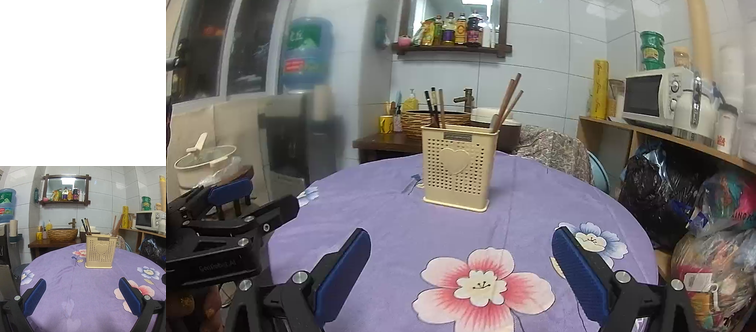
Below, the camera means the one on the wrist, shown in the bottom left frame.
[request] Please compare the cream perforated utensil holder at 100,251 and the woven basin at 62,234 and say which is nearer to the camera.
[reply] cream perforated utensil holder
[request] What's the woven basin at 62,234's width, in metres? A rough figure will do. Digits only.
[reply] 0.14
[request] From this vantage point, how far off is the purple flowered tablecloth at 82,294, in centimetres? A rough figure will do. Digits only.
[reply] 26
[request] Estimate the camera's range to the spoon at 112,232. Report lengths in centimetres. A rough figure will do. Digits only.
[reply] 42
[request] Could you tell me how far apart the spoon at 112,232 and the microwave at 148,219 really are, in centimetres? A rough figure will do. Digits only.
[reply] 82
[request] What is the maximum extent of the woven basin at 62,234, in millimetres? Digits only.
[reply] 349
